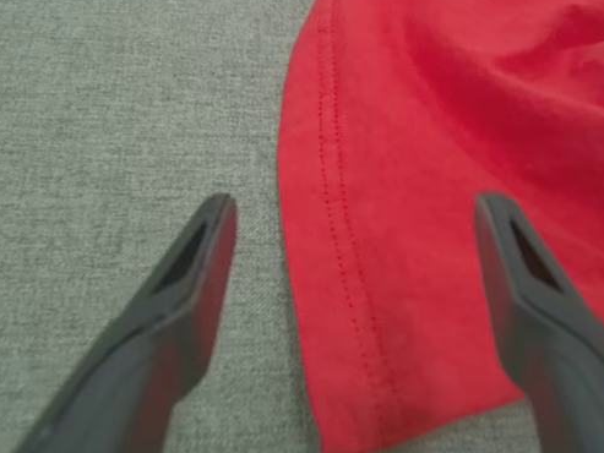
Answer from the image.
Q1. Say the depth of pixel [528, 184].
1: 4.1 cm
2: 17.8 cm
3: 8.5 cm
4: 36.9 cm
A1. 2

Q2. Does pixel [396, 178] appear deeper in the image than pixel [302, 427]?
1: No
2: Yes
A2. 2

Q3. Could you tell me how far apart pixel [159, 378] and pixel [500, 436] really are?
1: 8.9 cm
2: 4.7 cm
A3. 1

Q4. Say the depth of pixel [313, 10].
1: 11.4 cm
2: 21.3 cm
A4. 2

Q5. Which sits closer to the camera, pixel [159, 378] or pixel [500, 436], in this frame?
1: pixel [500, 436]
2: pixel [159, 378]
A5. 2

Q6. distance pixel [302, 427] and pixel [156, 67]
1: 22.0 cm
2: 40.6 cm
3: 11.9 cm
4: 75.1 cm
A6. 3

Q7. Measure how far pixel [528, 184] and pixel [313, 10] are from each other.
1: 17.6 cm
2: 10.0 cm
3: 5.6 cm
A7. 2

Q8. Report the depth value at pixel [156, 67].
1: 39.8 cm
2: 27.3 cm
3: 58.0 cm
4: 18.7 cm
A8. 4

